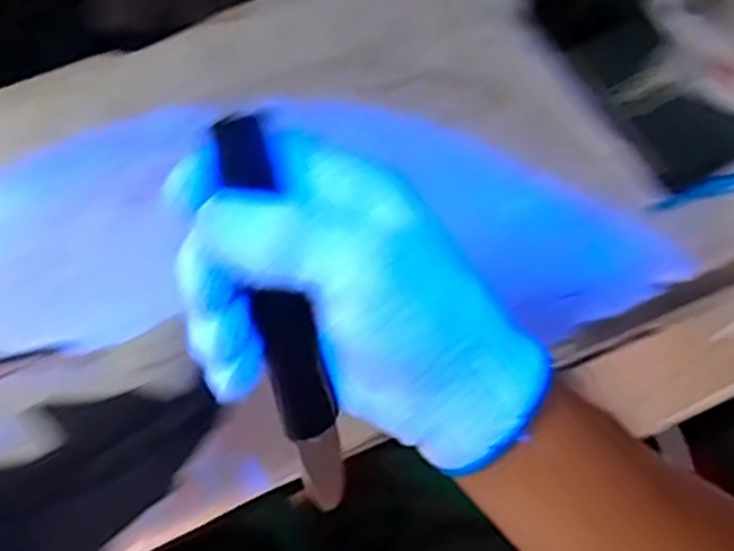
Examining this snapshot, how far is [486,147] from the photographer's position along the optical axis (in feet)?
1.585

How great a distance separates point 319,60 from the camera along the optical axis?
0.481 m

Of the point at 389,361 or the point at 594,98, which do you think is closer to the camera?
the point at 389,361

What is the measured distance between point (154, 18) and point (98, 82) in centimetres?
5.6

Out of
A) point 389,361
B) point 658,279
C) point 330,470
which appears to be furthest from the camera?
point 658,279

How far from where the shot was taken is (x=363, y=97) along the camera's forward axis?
1.594ft

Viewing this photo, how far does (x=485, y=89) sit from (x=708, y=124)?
14.0 cm

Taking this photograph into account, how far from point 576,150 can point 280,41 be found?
0.199 meters

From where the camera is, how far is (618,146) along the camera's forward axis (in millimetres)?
480

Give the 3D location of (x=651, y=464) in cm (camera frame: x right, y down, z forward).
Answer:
(12.2, 8.1, 33.3)

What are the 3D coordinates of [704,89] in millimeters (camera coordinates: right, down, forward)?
(205, -113, 472)

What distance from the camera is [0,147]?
484 mm

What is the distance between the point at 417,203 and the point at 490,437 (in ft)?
0.312

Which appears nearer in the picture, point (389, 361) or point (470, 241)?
point (389, 361)

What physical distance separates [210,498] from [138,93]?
0.847 ft

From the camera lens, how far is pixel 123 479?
305 millimetres

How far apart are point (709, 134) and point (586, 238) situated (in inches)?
3.97

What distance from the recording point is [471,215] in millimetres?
479

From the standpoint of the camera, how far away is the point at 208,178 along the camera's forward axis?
28.7cm

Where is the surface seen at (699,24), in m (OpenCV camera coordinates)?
(0.202, -0.153, 0.471)

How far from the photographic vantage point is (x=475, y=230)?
0.478 metres

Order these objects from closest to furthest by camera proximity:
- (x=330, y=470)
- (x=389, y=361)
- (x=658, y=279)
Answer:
1. (x=389, y=361)
2. (x=330, y=470)
3. (x=658, y=279)
